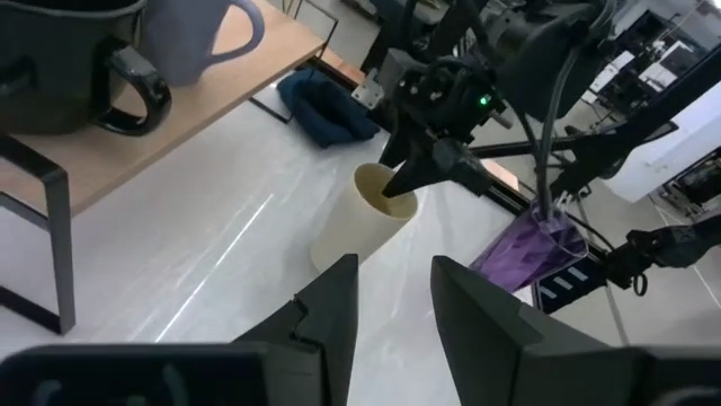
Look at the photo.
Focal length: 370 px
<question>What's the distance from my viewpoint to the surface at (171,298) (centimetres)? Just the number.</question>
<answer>33.7</answer>
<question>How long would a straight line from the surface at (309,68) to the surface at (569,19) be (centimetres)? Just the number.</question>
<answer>53.3</answer>
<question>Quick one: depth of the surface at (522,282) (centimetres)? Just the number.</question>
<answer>48.5</answer>
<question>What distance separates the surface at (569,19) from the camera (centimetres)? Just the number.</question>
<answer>24.1</answer>
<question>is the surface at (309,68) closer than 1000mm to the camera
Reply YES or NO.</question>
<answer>YES</answer>
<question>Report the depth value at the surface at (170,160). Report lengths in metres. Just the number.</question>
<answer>0.432</answer>
